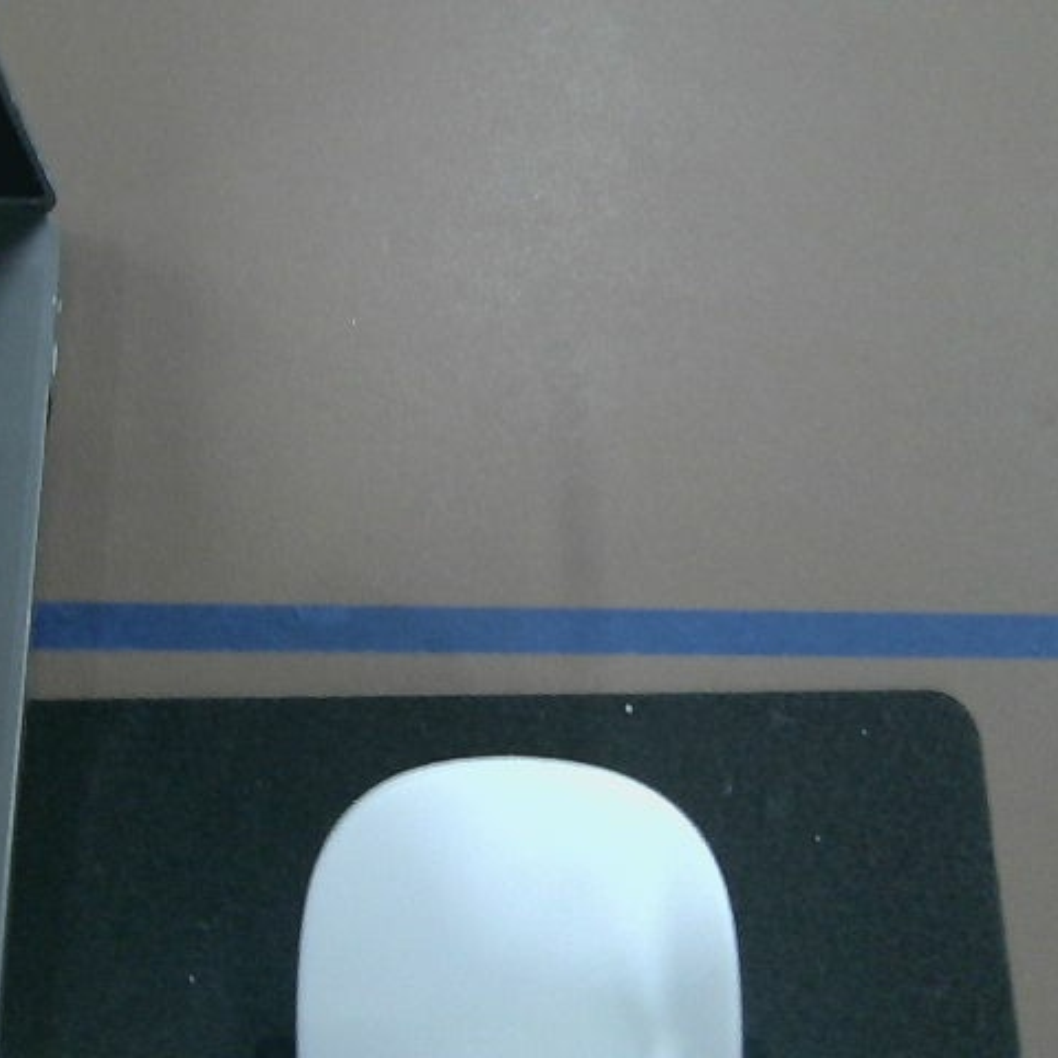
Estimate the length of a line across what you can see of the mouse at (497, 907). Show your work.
Actual size ≈ 6.8 cm
Edge pixels: (305, 907), (730, 907)
Size in the image = 730 - 305 = 425 px
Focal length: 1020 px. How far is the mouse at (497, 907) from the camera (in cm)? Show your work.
Distance from the camera = focal length · actual size / size in the image = 1020 · 6.8 / 425 = 16.3 cm
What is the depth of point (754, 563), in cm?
22.3
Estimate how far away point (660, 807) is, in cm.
16.7
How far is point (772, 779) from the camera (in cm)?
21.2
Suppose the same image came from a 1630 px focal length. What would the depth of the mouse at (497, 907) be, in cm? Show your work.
Distance from the camera = focal length · actual size / size in the image = 1630 · 6.8 / 425 = 26.1 cm
